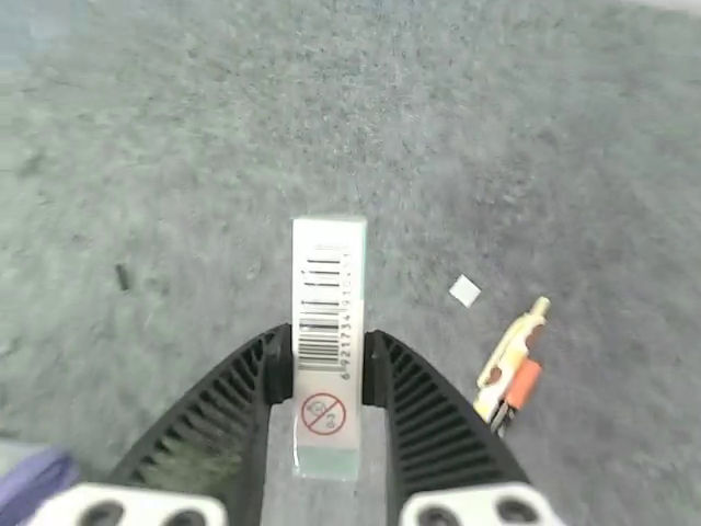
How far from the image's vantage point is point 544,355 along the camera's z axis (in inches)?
10.35

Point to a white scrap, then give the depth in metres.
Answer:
(466, 289), 0.265 metres

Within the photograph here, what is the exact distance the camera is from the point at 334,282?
0.12 m

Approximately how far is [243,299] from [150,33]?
0.16 meters

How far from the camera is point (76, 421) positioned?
262 millimetres

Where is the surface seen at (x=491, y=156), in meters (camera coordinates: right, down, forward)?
(0.080, -0.057, 0.273)

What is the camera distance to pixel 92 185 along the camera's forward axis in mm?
278

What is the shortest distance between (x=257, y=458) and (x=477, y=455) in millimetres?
40

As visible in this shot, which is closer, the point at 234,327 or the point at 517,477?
the point at 517,477

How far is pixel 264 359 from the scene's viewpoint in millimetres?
118

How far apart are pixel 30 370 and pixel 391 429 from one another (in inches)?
9.76

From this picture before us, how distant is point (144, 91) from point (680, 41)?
0.986 feet

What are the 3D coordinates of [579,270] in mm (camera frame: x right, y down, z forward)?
(125, 6, 266)

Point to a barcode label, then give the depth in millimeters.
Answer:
(330,318), 122 millimeters

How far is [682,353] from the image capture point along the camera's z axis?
0.851 feet

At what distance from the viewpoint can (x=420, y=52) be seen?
279 mm

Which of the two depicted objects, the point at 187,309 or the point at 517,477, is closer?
the point at 517,477

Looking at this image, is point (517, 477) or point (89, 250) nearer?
point (517, 477)

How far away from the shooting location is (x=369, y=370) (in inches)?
4.96
